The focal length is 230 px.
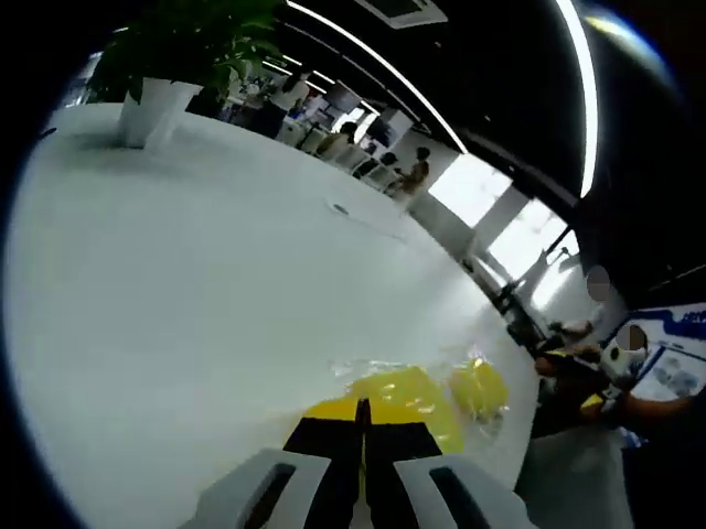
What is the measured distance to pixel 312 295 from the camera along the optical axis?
0.761 ft

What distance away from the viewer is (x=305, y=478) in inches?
1.81

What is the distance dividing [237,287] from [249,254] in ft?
0.172

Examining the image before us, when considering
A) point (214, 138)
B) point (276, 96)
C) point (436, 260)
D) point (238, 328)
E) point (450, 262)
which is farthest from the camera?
point (276, 96)

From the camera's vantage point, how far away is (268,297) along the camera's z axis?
0.194 m

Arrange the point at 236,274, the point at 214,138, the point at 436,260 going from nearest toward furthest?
the point at 236,274 → the point at 214,138 → the point at 436,260

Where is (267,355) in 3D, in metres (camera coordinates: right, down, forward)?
(-0.070, 0.048, 0.152)

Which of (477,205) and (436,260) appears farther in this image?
(477,205)

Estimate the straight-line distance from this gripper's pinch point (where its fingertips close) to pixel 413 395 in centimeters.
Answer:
4.5

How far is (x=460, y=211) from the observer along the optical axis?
4891 millimetres

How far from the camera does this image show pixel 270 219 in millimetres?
289

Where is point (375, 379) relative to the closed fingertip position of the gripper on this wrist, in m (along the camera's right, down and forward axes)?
(0.009, 0.006, 0.013)

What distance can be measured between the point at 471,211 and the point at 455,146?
1.867m

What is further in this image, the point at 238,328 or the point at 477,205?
the point at 477,205

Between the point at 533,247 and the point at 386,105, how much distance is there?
17.310 feet

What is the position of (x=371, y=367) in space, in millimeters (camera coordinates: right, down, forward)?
(6, 73, 207)

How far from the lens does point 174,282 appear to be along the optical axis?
135 millimetres

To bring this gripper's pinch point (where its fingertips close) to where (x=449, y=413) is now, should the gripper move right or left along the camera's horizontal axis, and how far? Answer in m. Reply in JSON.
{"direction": "right", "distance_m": 0.069}

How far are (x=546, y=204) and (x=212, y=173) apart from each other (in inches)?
215.68

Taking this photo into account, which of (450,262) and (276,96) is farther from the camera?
(276,96)

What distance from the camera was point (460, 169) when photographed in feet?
16.027

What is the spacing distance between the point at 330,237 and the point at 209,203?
0.194 m

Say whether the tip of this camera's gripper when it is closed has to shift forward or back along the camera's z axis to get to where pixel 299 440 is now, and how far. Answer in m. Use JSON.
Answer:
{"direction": "back", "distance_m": 0.057}

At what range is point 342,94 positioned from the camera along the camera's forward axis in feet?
7.783

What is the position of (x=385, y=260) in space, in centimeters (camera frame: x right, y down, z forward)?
(3.8, -5.1, 43.4)

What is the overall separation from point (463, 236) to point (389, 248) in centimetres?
79.0

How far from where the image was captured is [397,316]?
0.305 meters
